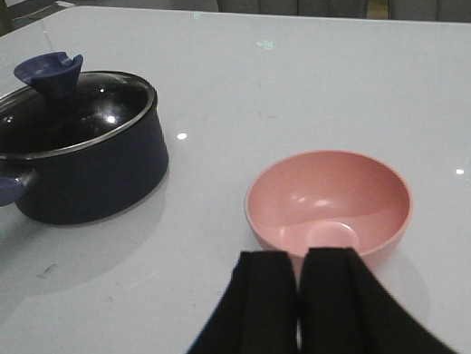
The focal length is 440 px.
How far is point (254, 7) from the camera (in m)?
1.375
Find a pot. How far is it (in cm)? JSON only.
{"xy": [83, 152], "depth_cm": 38.8}
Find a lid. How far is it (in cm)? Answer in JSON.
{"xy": [41, 126], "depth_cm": 41.6}
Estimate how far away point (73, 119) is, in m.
0.423
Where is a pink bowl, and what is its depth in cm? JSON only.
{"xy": [319, 198], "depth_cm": 41.6}
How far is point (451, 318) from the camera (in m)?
0.330
